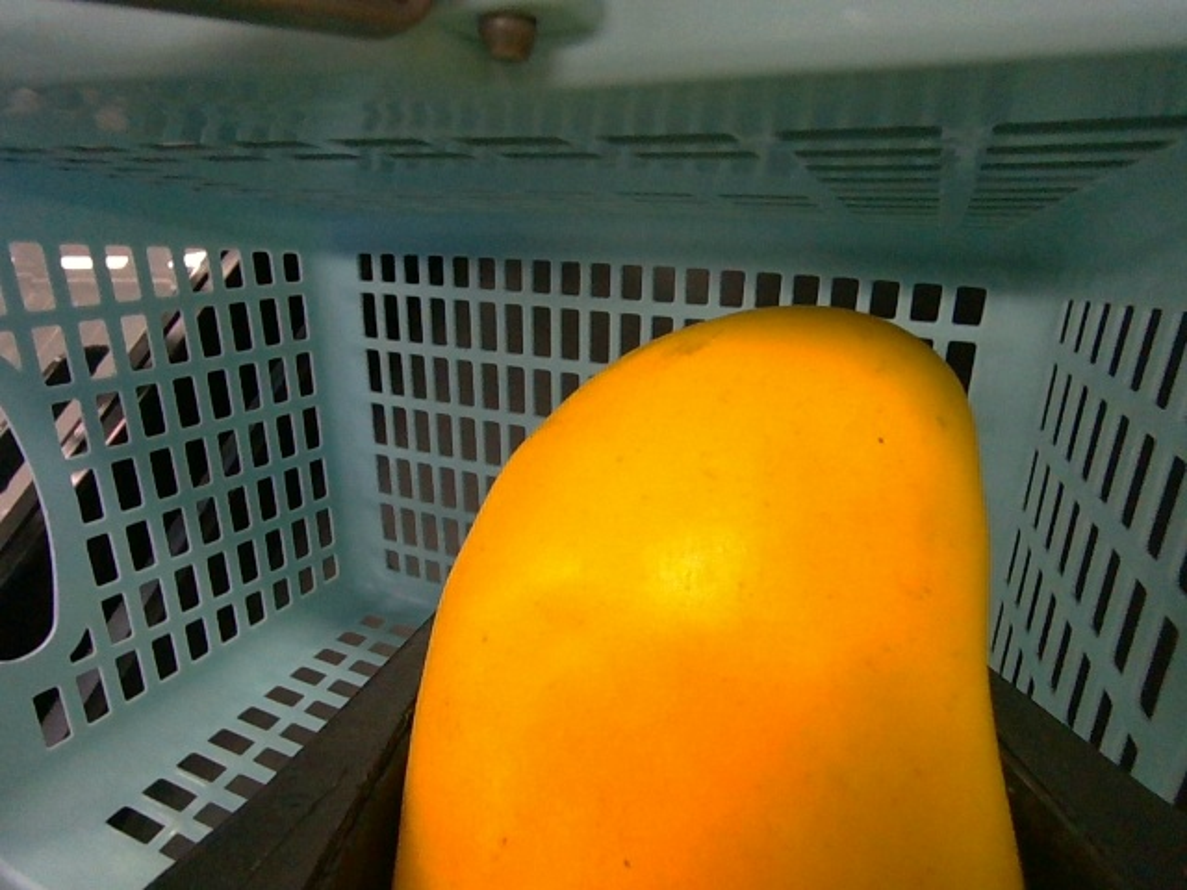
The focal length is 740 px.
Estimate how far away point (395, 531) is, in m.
0.37
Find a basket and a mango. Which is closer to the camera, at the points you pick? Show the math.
Basket: at (310, 267), depth ≈ 33.3 cm
Mango: at (707, 675), depth ≈ 6.2 cm
Comparison: 6.2 < 33.3
Closer: mango
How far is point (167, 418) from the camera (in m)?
0.28
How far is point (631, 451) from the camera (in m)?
0.07
